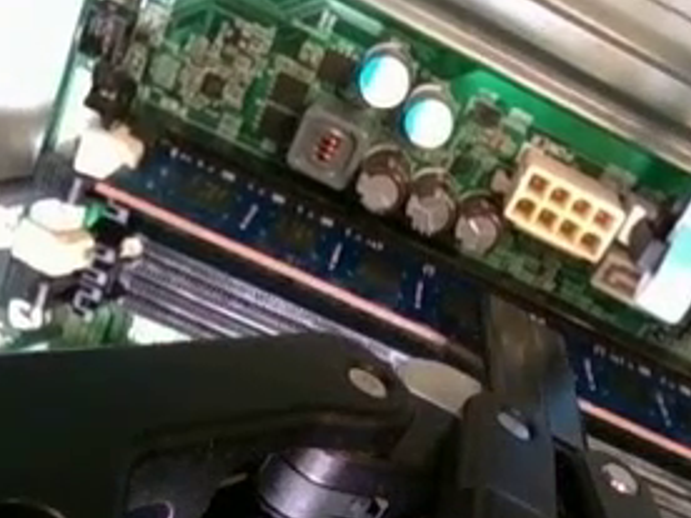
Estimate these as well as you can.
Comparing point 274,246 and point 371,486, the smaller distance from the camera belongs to point 371,486.
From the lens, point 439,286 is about 0.167 m away.
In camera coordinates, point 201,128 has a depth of 0.180 m.
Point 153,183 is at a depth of 0.162 m.
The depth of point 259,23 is 0.172 m.
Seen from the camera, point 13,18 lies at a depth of 0.187 m.
